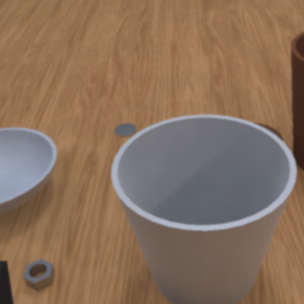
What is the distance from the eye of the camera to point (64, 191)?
0.334 metres

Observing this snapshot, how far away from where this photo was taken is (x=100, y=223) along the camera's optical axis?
0.303m

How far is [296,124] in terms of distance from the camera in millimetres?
314

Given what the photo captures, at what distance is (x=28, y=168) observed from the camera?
353 mm

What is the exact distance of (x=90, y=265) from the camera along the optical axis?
27.3cm

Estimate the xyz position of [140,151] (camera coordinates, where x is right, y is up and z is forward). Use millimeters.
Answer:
(-6, 0, 243)

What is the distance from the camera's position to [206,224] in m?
0.283

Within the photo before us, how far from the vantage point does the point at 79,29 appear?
23.79 inches

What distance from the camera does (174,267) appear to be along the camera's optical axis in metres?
0.209

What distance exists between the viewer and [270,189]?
23.4 centimetres
